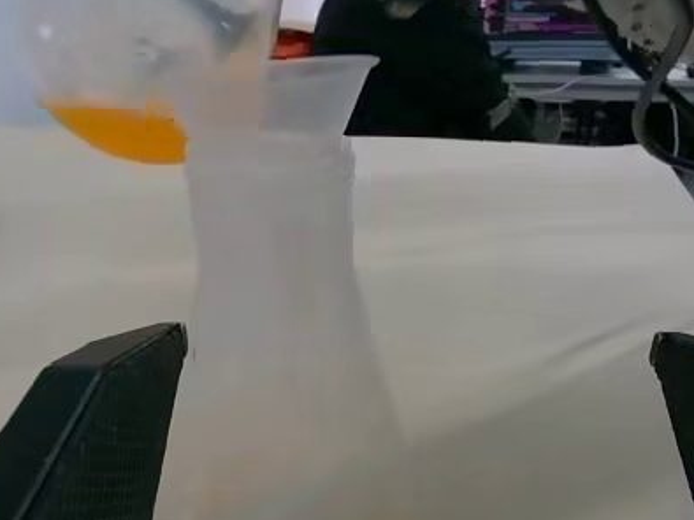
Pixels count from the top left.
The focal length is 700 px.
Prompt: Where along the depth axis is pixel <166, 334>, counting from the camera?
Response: 96 millimeters

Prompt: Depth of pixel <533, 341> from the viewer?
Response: 359 millimeters

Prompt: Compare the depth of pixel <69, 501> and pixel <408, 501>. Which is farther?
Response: Pixel <408, 501>

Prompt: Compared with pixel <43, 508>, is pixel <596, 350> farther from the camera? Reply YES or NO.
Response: YES

